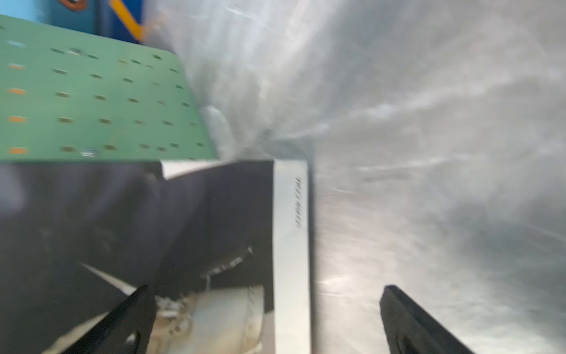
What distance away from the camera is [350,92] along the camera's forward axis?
0.473 ft

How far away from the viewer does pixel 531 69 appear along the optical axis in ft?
0.30

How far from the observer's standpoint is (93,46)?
0.24 m

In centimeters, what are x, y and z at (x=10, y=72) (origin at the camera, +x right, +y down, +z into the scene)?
(-23.1, -8.3, 17.6)

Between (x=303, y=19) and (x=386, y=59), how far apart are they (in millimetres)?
70

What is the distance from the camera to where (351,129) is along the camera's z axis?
148mm

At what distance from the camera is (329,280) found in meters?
0.17

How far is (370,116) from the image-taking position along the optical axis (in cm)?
13.8

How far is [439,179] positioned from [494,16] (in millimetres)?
66

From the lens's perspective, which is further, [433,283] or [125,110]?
[125,110]

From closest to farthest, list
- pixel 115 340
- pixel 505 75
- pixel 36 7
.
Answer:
pixel 115 340, pixel 505 75, pixel 36 7

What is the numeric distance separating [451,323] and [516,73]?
109 mm

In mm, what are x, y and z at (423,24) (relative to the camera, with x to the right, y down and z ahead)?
(67, -69, 114)

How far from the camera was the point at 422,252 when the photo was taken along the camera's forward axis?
12.9 centimetres

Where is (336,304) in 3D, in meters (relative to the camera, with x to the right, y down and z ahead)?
(0.037, 0.085, 0.173)

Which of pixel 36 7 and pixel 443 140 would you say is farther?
pixel 36 7

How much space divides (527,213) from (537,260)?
0.02 metres

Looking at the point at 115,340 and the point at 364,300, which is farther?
the point at 364,300

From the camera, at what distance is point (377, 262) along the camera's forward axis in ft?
0.48

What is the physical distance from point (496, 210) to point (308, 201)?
0.337 feet

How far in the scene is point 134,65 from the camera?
263mm

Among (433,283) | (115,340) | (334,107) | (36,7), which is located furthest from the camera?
(36,7)

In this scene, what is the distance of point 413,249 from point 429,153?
1.92 inches
